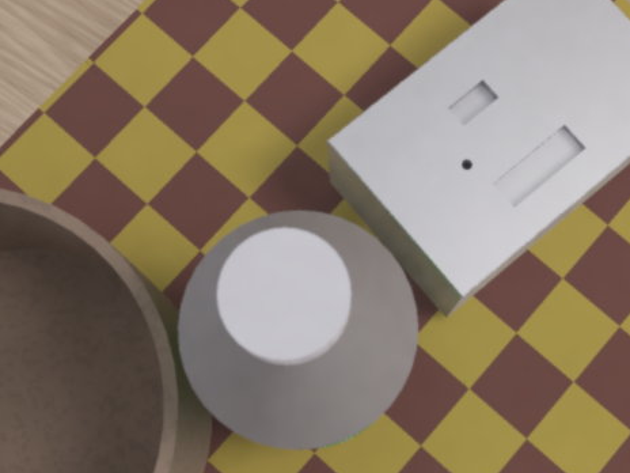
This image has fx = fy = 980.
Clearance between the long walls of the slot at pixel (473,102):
0.4in
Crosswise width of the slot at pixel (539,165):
0.5in
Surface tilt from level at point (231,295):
0°
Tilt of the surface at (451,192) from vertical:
90°
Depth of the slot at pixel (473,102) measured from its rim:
0.2in
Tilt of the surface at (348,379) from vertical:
27°
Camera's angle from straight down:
12°
